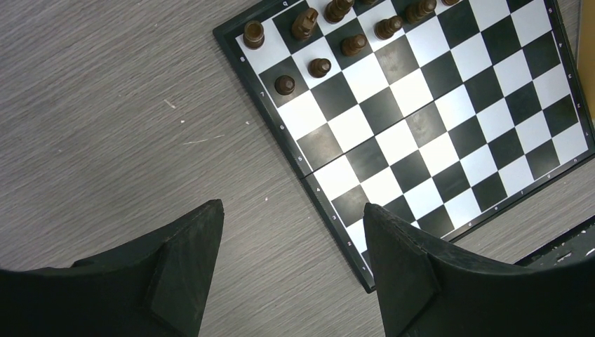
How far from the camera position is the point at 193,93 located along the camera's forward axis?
260mm

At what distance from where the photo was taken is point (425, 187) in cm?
28.9

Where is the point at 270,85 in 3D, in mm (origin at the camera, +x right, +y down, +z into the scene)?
(-22, -69, 251)

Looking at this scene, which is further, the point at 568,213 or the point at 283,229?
the point at 568,213

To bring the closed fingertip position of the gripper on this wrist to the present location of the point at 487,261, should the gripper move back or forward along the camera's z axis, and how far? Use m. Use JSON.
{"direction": "back", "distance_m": 0.073}

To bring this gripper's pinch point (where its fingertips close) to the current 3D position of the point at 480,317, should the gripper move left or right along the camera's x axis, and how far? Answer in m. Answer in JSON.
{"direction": "right", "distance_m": 0.038}

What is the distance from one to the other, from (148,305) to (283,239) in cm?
22.7

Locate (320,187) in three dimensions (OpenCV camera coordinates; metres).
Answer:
(0.021, 0.017, 0.276)

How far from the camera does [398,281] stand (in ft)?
0.323

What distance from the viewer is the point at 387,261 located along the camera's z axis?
0.111 meters

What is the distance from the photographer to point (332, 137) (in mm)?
267

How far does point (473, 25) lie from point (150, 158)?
0.307 metres

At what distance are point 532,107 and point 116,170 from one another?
0.389 m

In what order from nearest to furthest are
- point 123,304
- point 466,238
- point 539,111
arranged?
point 123,304 → point 539,111 → point 466,238

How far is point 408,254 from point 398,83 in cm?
20.9

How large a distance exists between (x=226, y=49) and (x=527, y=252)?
38.6cm

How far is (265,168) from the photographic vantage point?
282mm

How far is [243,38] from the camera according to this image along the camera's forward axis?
0.235 meters

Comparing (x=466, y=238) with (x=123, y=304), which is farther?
(x=466, y=238)

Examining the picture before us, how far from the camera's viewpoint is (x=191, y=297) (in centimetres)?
10.8

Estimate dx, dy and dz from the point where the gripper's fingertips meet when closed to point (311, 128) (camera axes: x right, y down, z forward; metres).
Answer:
(0.016, -0.054, 0.114)

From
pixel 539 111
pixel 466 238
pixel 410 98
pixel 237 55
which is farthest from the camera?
pixel 466 238

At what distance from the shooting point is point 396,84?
26.5 centimetres

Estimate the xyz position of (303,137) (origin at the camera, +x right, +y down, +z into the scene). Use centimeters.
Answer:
(0.5, -2.7, 26.4)

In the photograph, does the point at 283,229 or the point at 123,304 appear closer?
the point at 123,304

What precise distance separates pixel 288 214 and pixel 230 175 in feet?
0.219

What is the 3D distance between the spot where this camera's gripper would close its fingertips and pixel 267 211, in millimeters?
145
